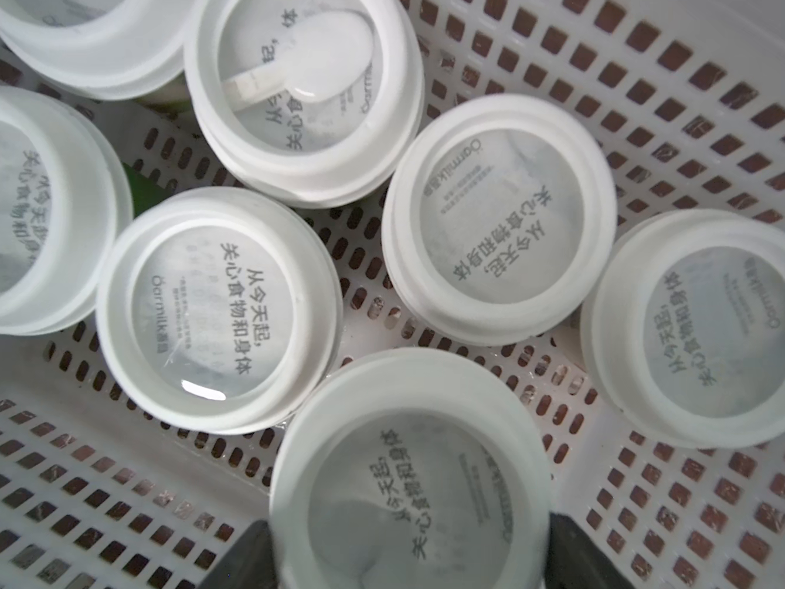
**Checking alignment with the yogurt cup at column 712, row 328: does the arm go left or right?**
right

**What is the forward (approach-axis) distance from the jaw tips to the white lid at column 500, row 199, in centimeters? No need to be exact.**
6

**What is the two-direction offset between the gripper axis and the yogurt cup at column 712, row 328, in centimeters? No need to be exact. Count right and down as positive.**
9, -3

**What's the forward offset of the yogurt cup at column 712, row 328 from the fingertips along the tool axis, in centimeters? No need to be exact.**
4

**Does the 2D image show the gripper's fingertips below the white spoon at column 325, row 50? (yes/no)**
Yes.

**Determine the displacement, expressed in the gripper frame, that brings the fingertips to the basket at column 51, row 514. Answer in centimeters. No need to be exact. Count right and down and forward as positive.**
-14, 5, 4

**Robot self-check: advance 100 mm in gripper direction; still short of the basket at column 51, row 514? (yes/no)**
No.

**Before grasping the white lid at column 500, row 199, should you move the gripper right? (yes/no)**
Yes.

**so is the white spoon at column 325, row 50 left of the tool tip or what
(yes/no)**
Yes.

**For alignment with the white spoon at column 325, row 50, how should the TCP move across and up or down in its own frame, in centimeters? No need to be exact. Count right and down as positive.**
-3, -10

